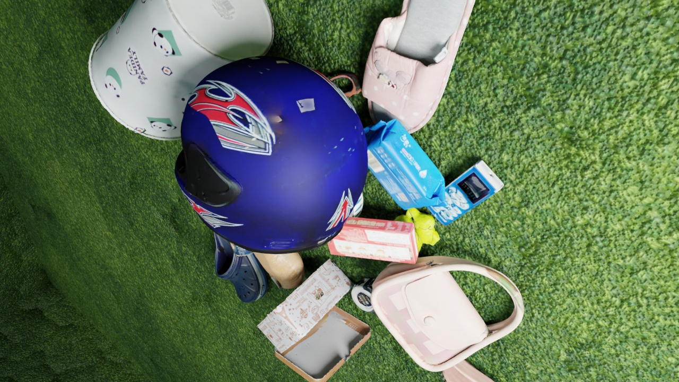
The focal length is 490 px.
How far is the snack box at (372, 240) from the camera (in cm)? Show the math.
Edge pixels: (328, 242), (418, 253)
True size ≈ 15.0 cm
Apparent size = √((418 − 328)² + (253 − 242)²) = 91 px
Distance from the camera = focal length × true size ÷ apparent size = 490 × 15.0 ÷ 91 = 80.8 cm
